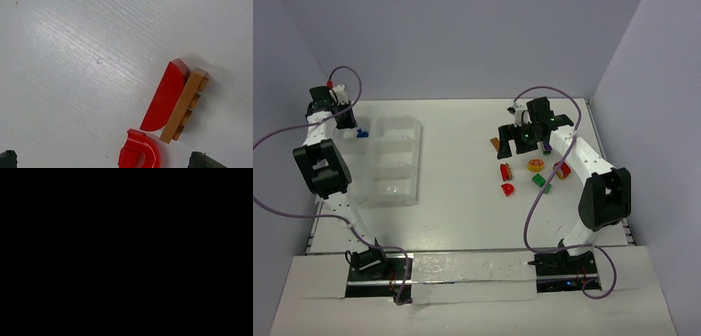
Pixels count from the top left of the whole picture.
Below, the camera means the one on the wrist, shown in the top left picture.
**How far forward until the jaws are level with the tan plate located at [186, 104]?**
Roughly 8.2 cm ahead of the tips.

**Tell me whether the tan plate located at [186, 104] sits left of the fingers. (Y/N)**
N.

